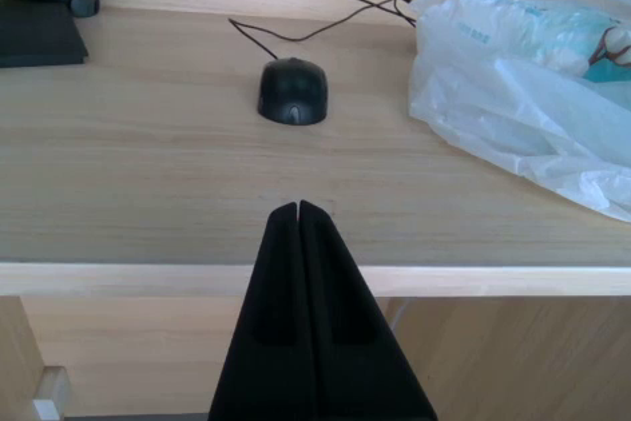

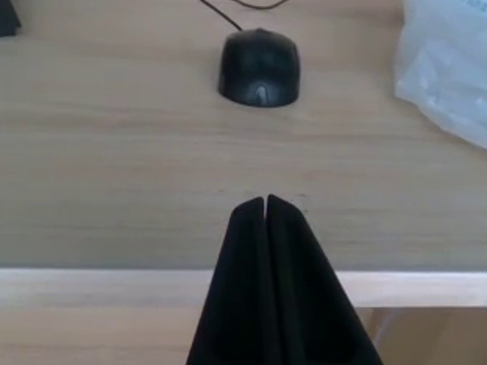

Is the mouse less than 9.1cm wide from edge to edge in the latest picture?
yes
